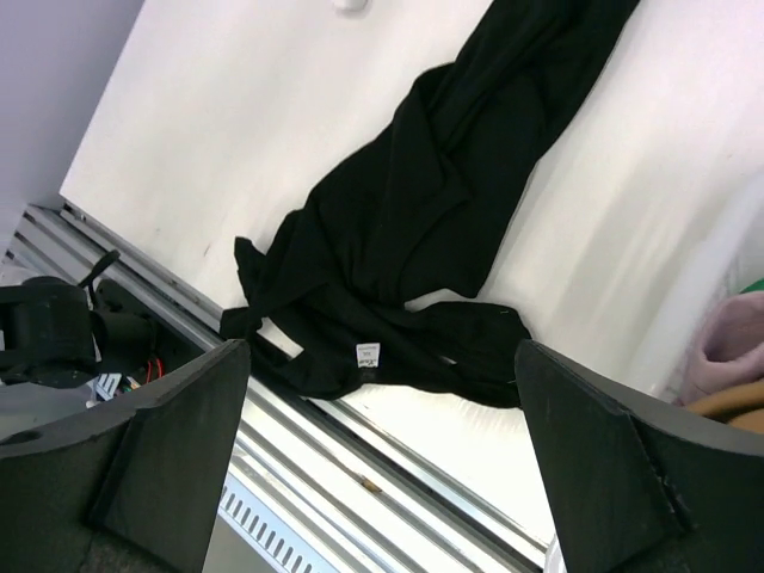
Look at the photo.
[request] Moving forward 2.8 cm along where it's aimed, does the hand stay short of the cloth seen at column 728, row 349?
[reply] Yes.
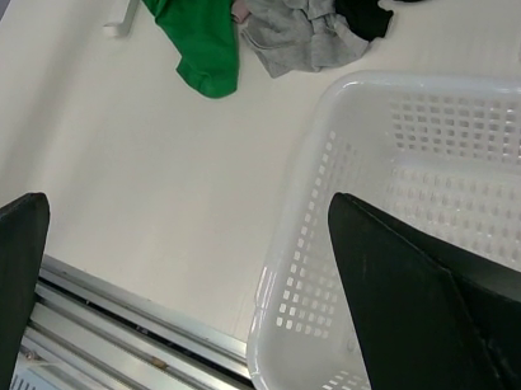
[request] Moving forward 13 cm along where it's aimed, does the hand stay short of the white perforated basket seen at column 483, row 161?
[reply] Yes.
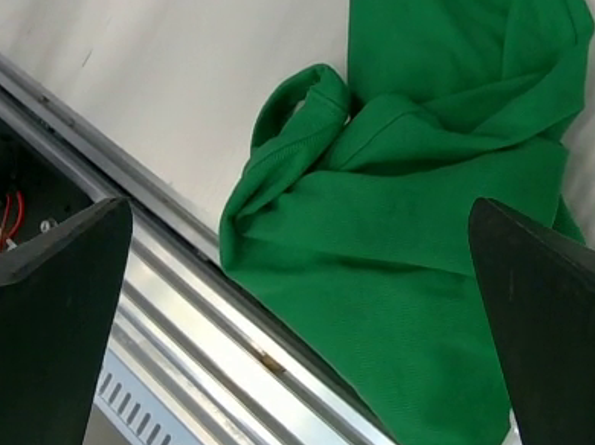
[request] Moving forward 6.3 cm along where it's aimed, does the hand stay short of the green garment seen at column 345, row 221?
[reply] Yes.
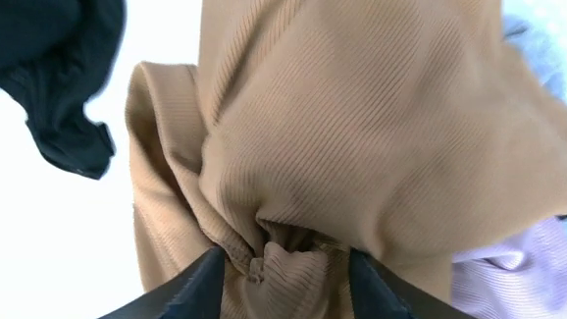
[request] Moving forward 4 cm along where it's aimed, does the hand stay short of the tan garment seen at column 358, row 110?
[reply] No.
